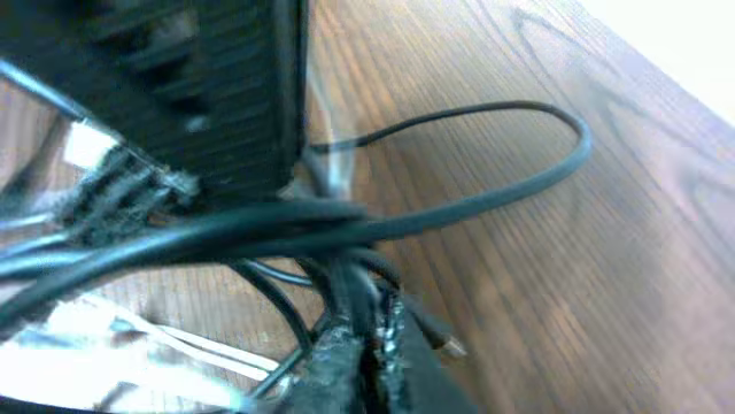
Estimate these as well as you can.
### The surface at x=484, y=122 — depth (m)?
0.258 m.

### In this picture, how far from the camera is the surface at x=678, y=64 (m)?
0.338 m.

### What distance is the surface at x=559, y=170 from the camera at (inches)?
9.4 in.

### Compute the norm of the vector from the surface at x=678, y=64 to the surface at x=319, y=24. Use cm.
32.6 cm.

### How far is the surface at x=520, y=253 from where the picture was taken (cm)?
20.2 cm.

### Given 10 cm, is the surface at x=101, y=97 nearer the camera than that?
Yes.

